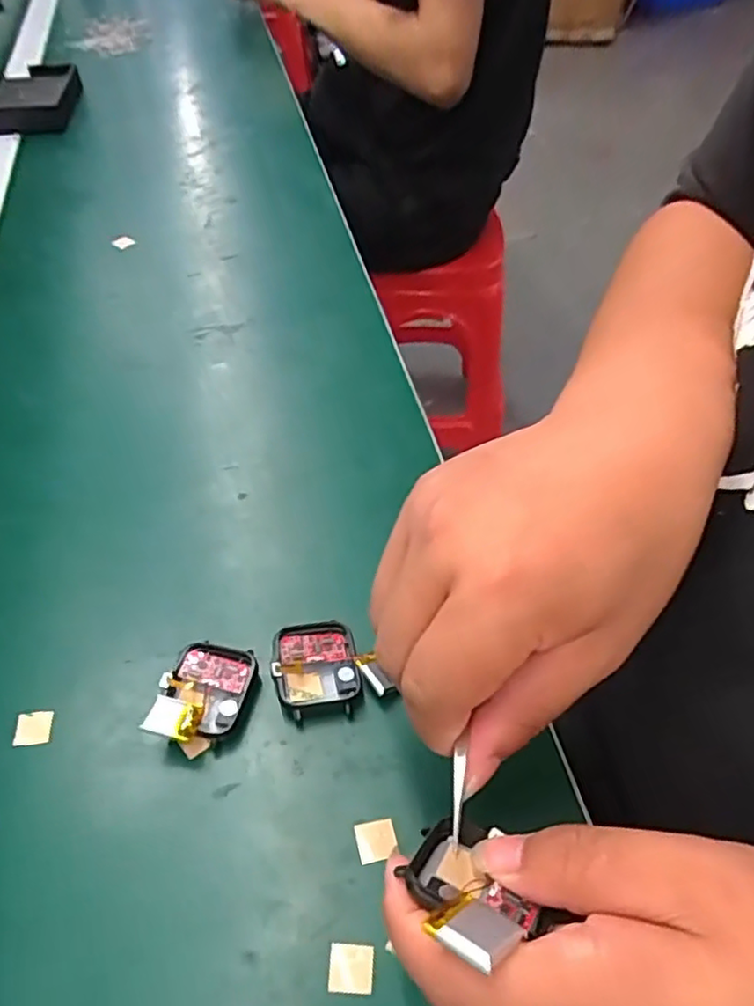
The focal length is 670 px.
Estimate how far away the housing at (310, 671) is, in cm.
30.5
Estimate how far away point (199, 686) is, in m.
0.28
